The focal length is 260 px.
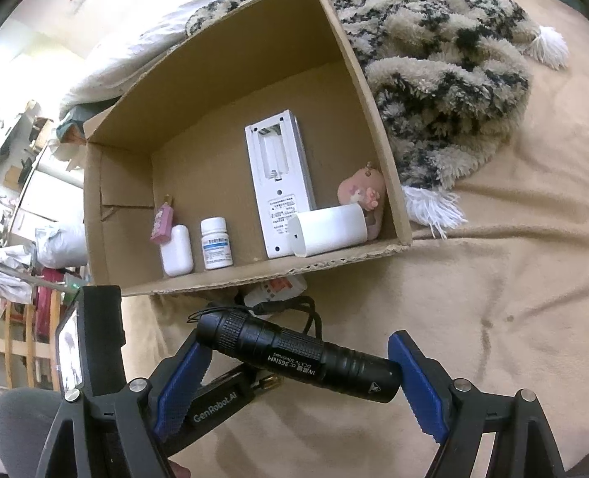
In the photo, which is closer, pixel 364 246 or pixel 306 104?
pixel 364 246

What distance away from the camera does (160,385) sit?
0.067m

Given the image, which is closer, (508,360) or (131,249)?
(508,360)

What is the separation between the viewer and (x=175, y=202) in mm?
280

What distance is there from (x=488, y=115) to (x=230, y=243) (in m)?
0.249

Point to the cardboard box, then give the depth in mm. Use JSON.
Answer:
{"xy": [382, 144], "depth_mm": 96}

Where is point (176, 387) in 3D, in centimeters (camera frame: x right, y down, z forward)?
(-4.2, 5.0, 7.1)

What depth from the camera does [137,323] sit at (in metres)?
0.286

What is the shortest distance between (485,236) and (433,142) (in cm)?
8.2

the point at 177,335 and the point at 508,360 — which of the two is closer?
the point at 508,360

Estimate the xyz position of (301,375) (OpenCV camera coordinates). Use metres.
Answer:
(0.003, 0.054, 0.091)

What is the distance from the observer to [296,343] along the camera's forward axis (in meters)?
0.095

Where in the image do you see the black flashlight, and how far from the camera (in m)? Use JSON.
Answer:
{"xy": [299, 357], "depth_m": 0.092}

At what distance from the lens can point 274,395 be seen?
17.8 centimetres

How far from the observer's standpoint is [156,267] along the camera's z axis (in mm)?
283

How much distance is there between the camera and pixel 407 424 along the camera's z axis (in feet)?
0.418

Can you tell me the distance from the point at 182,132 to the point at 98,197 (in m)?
0.127

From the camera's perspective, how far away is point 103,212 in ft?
0.748

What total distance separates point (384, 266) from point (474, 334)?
3.26 inches
